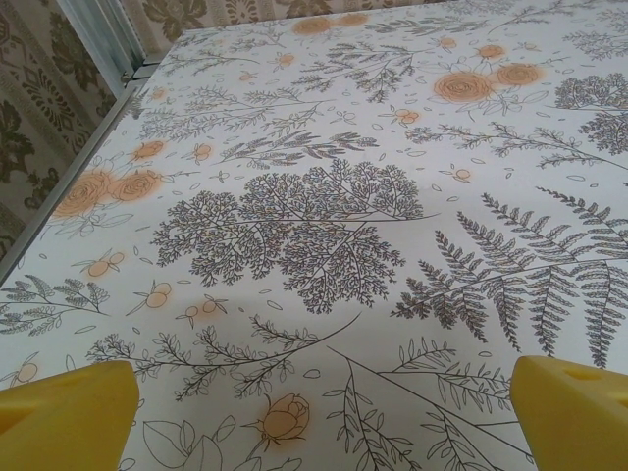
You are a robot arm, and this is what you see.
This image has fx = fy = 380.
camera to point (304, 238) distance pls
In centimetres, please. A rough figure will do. ~21 cm.
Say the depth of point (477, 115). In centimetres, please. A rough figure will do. ~25 cm.
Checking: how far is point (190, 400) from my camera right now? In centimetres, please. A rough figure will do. ~16 cm.
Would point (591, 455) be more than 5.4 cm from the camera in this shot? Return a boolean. True
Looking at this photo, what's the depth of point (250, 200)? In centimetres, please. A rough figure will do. ~23 cm.
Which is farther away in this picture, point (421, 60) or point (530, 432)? Point (421, 60).
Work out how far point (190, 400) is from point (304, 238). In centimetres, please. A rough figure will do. ~10 cm.
